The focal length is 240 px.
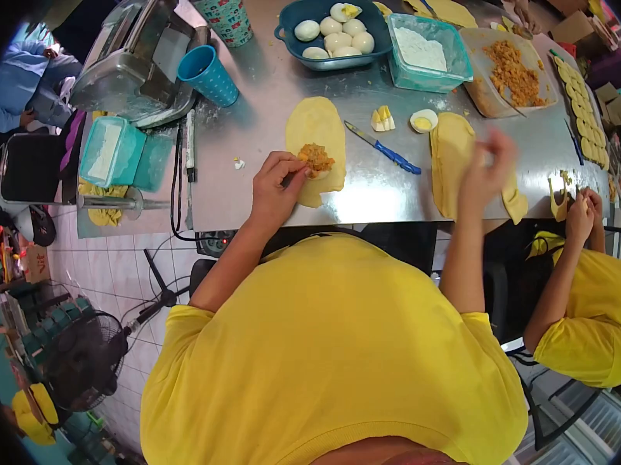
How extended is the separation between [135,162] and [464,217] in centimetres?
60.2

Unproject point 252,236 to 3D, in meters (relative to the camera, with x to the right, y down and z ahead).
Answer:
(-0.083, 0.006, 0.338)

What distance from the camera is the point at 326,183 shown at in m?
0.38

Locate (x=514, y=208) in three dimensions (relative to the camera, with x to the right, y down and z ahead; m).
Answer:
(0.419, -0.051, 0.355)

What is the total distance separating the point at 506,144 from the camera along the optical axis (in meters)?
0.34

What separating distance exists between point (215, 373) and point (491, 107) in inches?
22.97

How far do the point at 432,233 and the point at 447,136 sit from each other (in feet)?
0.85

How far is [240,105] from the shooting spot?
382mm

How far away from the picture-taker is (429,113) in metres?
0.34

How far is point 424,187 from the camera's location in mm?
375

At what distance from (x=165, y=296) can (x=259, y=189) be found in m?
1.07

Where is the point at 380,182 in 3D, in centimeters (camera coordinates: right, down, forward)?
(11.5, -8.3, 37.6)

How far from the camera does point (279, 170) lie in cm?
32.5

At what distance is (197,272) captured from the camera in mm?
470

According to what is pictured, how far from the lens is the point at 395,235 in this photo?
51.5 centimetres

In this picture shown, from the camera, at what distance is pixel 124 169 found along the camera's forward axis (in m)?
0.36

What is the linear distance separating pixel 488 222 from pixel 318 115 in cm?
45.7

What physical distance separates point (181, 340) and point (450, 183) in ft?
1.51

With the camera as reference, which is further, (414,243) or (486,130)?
(414,243)
